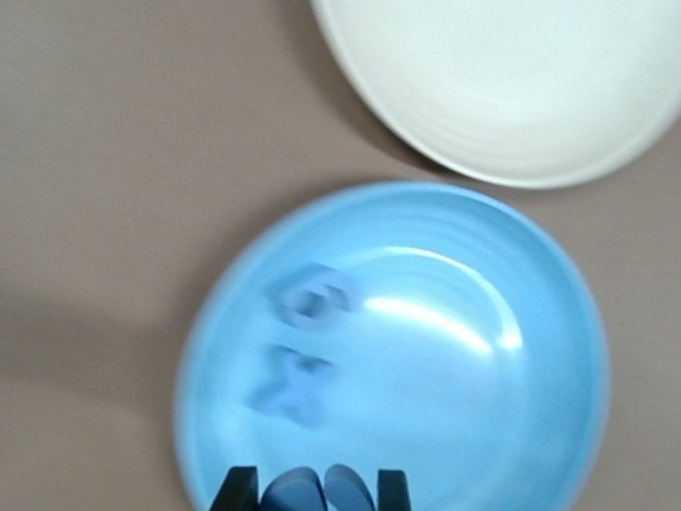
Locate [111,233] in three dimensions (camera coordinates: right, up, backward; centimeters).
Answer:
(-9.5, 0.9, -25.0)

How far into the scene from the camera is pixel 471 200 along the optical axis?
0.257 m

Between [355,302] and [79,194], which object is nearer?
[79,194]

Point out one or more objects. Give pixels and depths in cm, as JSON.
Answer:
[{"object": "blue plate", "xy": [472, 364], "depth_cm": 28.7}]

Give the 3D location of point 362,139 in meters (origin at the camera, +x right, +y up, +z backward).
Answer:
(0.010, 0.052, -0.271)

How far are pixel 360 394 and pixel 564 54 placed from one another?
0.187 metres

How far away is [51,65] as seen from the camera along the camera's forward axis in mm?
240

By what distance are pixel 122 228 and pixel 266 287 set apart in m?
0.066

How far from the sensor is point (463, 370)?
0.287 m

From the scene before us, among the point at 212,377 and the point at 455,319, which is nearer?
the point at 212,377

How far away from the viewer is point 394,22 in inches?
10.33

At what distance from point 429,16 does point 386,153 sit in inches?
2.44

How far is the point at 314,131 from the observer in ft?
0.871

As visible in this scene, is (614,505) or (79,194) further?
(614,505)

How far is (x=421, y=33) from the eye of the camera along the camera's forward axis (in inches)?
10.55

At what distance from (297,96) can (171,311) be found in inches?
4.24

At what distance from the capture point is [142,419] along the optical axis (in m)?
0.258

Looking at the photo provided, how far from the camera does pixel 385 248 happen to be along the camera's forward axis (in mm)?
268
